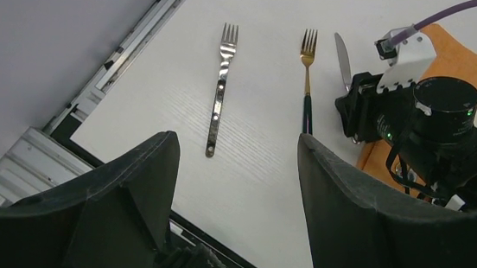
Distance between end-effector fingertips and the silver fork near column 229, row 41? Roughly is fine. 40 centimetres.
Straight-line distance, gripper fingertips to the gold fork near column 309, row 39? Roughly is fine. 44 centimetres.
